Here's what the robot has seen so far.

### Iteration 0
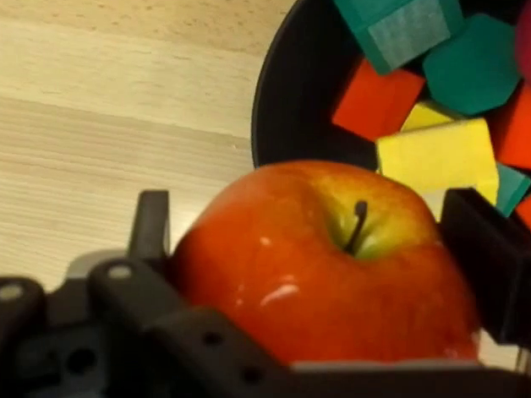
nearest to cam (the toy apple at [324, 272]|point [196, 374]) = Point [196, 374].
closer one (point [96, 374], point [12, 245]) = Point [96, 374].
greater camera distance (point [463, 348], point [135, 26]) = Point [135, 26].

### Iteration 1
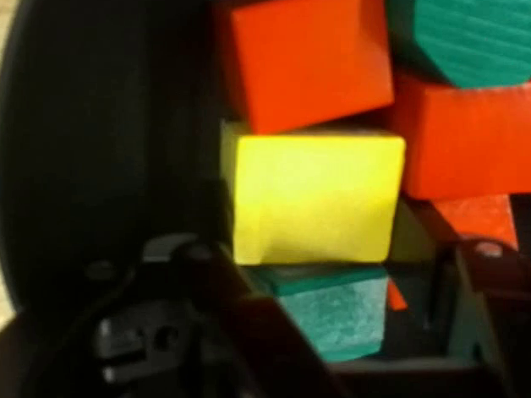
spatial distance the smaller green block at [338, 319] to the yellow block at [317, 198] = 29 millimeters.
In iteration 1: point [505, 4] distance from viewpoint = 121 millimeters.
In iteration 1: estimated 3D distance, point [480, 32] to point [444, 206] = 42 millimeters.

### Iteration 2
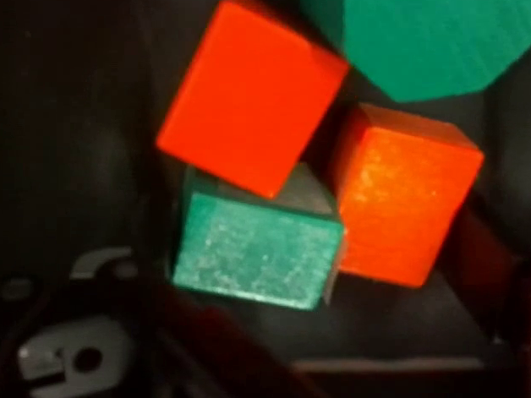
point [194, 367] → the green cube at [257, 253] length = 45 millimeters.
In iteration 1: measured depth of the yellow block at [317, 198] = 140 millimeters.

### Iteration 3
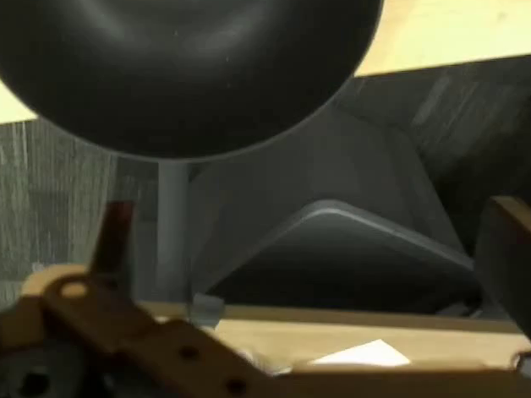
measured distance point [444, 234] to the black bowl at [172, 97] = 1248 millimeters.
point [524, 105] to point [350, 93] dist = 466 millimeters.
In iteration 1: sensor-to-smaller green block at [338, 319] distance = 145 millimeters.
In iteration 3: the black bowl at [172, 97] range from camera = 319 millimeters.
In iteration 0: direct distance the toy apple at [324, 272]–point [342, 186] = 31 millimeters.
